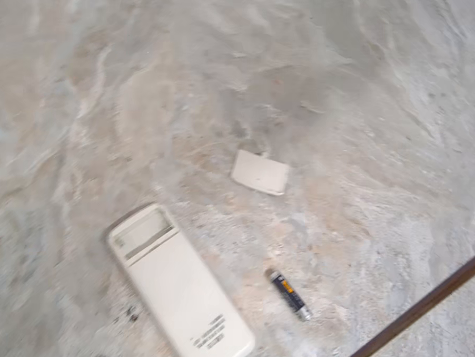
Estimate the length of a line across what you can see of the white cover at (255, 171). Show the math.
True size ≈ 5.3 cm
Edge pixels: (233, 165), (287, 181)
Apparent size = sqrt((287 - 233)^2 + (181 - 165)^2) = 56 px
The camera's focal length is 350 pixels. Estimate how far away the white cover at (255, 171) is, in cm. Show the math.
Depth = focal length * true size / apparent size = 350 * 5.3 / 56 = 33.1 cm
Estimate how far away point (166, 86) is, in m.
0.361
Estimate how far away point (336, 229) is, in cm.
31.4
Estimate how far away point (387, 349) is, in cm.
27.9
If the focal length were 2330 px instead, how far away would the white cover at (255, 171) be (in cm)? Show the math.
Depth = focal length * true size / apparent size = 2330 * 5.3 / 56 = 220.5 cm
